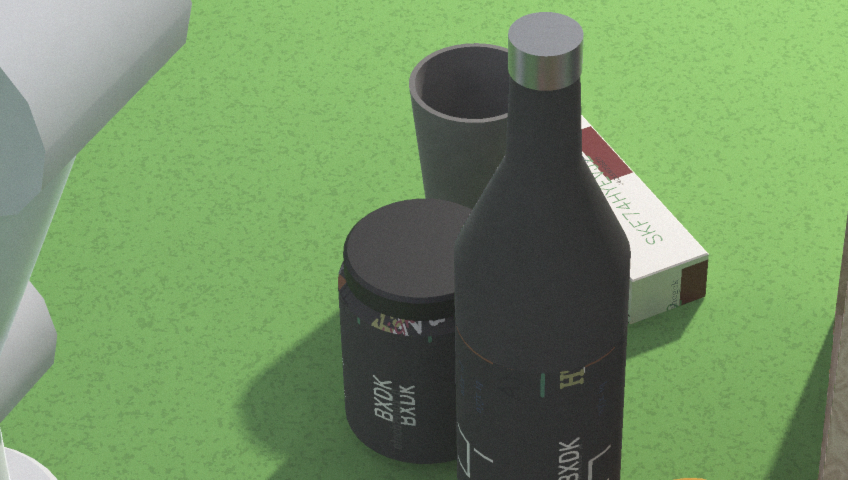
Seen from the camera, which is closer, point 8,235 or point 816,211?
point 8,235

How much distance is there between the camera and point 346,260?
1.142 meters

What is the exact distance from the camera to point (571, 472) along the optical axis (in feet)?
3.509

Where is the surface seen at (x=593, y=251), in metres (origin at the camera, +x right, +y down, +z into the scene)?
(0.071, 0.005, 1.002)

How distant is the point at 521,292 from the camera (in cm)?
100.2

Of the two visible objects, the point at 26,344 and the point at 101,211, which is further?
the point at 101,211

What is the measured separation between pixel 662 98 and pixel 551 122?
45.8 cm

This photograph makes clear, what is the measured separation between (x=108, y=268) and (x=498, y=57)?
243mm

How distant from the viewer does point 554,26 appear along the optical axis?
96.0cm

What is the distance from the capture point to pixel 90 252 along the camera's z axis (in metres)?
1.320

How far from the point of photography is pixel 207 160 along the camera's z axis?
137.9cm

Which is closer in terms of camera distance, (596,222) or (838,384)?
(838,384)

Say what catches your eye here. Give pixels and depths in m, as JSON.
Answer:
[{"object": "bottle", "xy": [541, 286], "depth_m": 0.999}]

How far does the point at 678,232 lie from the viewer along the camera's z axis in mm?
1275

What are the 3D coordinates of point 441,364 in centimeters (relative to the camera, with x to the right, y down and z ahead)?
(0.8, 5.9, 114.2)

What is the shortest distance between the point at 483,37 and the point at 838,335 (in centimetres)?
33.5

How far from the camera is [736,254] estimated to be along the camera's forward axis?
130.8cm

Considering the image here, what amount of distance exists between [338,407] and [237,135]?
0.768 feet
